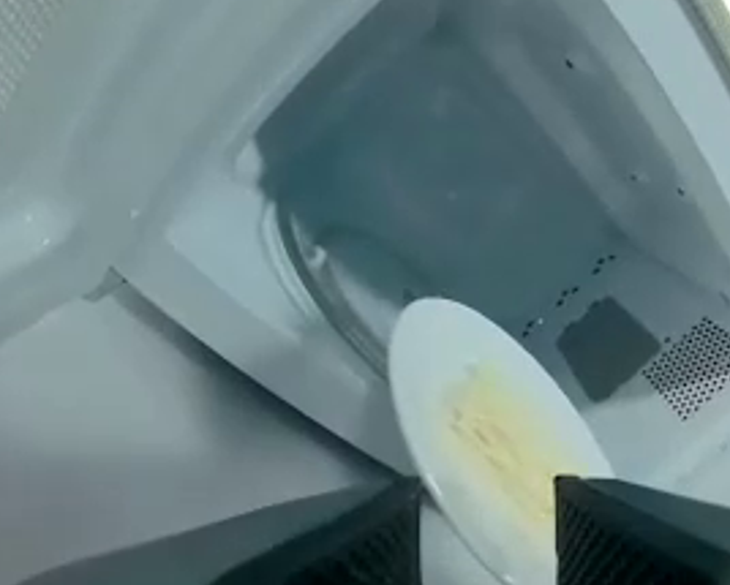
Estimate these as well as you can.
Operator: What's the z-distance of the surface at (619, 401) from the camera? A rough figure will do.
Robot: 247 mm
Operator: Now determine: the surface at (197, 376) or the surface at (336, 91), which is farther from the camera?
Robot: the surface at (336, 91)
Operator: Depth reading at the surface at (246, 338)? A rough figure will do.
Robot: 175 mm
Operator: Give me the depth of the surface at (273, 243). A rough figure will do.
Robot: 212 mm
Operator: Calculate the distance from the surface at (554, 338) to the surface at (695, 246). A rough figure will do.
Robot: 166 mm
